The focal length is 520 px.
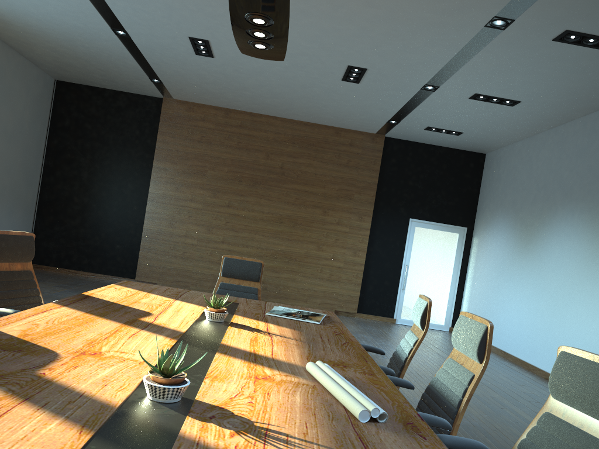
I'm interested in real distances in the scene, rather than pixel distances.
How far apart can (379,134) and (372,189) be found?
110 centimetres

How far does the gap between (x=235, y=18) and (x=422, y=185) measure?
8108 mm

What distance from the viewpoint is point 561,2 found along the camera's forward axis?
14.5 feet

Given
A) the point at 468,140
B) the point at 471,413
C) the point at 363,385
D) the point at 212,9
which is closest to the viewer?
the point at 363,385

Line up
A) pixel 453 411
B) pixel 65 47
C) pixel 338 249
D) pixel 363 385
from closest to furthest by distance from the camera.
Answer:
pixel 363 385, pixel 453 411, pixel 65 47, pixel 338 249

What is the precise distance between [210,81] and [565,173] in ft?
18.5

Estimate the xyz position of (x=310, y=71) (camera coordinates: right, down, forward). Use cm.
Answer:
(16, -247, 720)

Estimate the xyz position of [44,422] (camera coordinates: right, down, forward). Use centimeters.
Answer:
(-64, 44, 131)

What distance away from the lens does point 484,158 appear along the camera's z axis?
417 inches

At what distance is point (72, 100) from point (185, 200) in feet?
9.56

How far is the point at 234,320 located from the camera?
3.24 meters

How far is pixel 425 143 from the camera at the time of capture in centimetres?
1050

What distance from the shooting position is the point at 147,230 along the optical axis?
1014 centimetres

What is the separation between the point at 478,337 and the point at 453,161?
8689 mm

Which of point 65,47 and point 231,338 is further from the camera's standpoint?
point 65,47

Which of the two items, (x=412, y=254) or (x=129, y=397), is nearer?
(x=129, y=397)

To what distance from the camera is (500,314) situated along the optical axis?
8852mm

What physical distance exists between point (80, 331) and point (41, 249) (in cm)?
881

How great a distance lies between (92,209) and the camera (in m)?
10.2

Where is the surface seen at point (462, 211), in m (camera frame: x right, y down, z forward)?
(3.34, -0.76, 10.58)

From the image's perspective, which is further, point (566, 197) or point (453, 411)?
point (566, 197)

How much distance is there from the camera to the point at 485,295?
9570mm

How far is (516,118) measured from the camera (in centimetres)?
790
